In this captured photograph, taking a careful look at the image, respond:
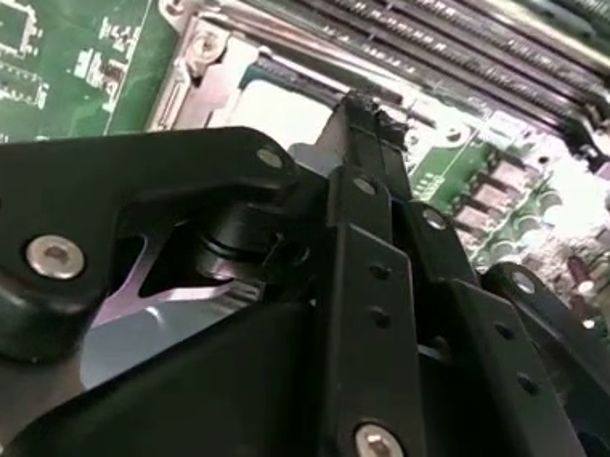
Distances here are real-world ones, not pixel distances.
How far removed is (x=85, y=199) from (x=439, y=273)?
0.190 ft

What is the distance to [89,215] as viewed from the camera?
0.08 m

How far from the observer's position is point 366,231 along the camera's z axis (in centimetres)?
10.4

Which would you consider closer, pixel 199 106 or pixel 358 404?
pixel 358 404

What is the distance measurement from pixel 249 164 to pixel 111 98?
111 millimetres

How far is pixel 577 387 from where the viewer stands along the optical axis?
0.337 feet

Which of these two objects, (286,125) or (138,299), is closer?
(138,299)

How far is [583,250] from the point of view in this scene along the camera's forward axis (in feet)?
0.76

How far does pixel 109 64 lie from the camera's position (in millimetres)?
192

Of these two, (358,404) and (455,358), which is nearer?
(358,404)

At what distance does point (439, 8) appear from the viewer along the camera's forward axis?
17.4cm

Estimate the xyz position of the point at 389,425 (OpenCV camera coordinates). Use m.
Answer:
(0.009, 0.020, 0.067)

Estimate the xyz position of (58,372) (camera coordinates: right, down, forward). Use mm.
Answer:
(-28, 16, 74)

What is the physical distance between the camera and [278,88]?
7.34 inches

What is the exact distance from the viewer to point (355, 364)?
0.239ft

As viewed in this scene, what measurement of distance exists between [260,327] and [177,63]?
0.12 meters

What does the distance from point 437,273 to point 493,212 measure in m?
0.12
